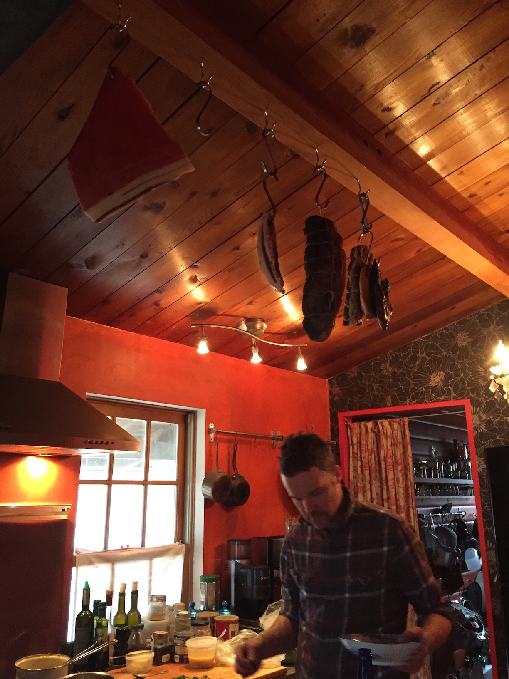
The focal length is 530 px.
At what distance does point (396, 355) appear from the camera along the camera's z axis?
15.3 feet

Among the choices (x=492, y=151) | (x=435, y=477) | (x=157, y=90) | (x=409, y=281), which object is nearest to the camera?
(x=157, y=90)

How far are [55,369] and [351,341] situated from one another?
2426 millimetres

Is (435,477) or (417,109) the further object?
(435,477)

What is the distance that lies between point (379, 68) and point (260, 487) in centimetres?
298

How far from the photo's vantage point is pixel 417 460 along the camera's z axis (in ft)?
20.8

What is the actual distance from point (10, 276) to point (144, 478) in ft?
5.14

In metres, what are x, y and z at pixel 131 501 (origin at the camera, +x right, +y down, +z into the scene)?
(-0.79, 1.04, 3.39)

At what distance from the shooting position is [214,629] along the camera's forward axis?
3064 millimetres

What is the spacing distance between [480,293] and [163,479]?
2716 mm

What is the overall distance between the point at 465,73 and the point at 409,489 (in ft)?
10.8

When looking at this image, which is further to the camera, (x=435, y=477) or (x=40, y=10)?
(x=435, y=477)

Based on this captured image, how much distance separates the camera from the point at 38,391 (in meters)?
2.46

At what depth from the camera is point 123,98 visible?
1.28 meters

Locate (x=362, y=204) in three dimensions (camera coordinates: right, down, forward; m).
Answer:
(0.41, -0.51, 1.99)

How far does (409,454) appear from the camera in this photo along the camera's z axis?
4.48 m

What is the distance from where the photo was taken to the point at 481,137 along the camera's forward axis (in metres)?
2.46

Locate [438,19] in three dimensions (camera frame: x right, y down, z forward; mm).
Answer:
(656, -1140, 1878)

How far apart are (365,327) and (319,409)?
40.2 inches

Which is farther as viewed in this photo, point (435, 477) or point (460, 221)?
point (435, 477)

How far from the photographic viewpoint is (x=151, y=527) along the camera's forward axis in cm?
347

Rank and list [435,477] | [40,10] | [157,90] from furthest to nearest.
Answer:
1. [435,477]
2. [157,90]
3. [40,10]

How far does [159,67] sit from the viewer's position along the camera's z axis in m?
1.87
